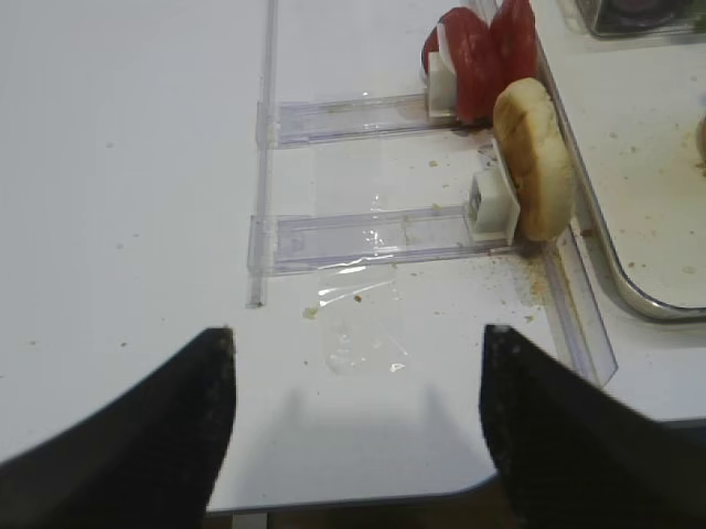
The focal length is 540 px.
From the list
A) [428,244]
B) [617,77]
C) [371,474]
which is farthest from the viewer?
[617,77]

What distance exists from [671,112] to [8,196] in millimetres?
449

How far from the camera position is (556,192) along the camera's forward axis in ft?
0.883

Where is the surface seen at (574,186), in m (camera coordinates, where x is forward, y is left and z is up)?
(0.286, -0.116, 0.028)

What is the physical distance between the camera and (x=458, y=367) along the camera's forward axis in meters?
0.290

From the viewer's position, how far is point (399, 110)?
0.390 metres

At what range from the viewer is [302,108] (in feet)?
1.304

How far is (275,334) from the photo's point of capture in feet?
1.003

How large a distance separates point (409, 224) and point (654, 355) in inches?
5.98

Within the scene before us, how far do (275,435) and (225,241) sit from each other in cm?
12.4

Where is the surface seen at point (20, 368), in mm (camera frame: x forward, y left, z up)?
(301, 184, -71)

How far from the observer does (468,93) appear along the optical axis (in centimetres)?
34.0

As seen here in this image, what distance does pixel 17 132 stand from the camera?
397mm

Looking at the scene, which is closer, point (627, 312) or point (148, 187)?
point (627, 312)

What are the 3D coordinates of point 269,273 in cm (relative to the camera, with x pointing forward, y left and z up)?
(32.6, 5.1, -2.1)

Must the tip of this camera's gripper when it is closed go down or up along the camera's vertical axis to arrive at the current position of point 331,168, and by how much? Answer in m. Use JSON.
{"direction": "up", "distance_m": 0.077}

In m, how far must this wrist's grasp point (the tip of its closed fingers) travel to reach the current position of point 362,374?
0.176

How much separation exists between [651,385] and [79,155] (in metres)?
0.384

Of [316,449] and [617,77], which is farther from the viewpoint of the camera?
[617,77]

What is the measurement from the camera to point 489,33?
0.336 m

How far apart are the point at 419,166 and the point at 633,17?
0.196 m

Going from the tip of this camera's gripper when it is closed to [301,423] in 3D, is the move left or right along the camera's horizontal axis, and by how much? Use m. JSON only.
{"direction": "left", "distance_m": 0.028}

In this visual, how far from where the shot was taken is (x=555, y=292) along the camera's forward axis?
30.8cm

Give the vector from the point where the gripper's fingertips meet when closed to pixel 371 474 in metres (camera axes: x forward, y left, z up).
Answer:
(0.144, -0.007, -0.087)

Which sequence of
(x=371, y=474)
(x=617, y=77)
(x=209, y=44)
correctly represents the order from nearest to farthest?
(x=371, y=474) < (x=617, y=77) < (x=209, y=44)

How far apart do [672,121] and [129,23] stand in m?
0.424
